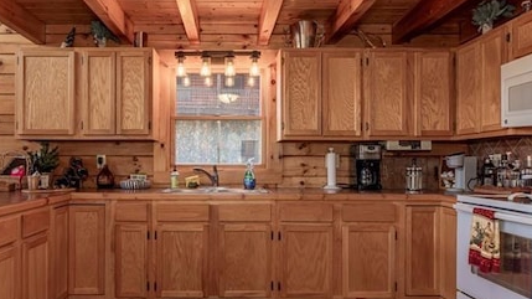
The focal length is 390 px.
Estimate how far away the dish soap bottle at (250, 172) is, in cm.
355.9
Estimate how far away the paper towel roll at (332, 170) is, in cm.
356.6
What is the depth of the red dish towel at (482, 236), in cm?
233.4
